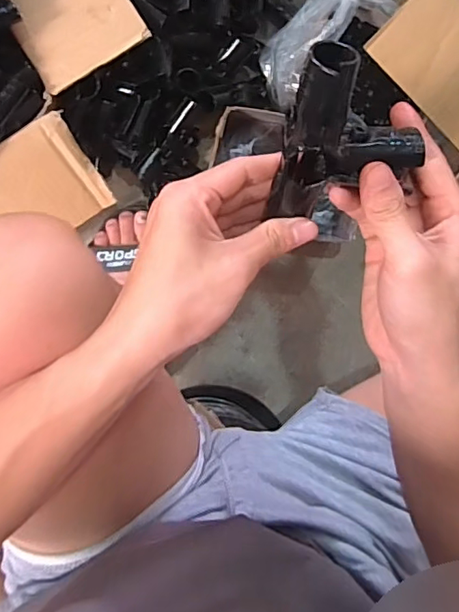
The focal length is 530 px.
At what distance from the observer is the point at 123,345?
0.303 meters

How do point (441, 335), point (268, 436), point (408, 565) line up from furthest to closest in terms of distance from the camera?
point (268, 436), point (408, 565), point (441, 335)

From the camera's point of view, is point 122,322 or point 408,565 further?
point 408,565

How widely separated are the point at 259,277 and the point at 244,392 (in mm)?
161

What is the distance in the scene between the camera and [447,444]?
13.45 inches

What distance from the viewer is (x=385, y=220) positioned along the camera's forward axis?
29.3 cm

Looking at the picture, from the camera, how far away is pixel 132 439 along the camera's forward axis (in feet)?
1.498

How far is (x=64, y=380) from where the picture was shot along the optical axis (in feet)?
1.025

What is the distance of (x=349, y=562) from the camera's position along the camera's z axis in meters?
0.538

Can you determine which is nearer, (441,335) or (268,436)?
(441,335)

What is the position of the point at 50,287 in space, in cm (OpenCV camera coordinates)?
(-10.6, -1.7, 33.7)

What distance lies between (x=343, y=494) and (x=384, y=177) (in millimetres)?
380

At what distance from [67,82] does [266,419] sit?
0.531m

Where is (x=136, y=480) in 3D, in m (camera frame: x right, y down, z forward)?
(-0.070, 0.125, 0.483)

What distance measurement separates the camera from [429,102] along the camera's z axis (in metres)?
0.635

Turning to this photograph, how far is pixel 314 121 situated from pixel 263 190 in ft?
0.272

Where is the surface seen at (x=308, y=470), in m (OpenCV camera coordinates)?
(0.082, 0.149, 0.590)

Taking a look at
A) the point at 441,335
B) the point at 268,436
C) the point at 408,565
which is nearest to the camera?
the point at 441,335

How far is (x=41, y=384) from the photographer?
0.317m

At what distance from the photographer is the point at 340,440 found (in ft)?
1.983

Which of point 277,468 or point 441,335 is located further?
point 277,468

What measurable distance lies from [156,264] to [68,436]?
101mm

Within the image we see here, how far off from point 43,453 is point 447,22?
2.048ft
